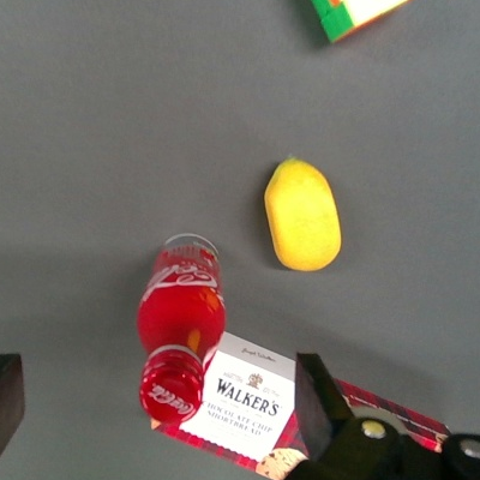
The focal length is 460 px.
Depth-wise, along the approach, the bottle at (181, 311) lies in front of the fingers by 3.5 inches.
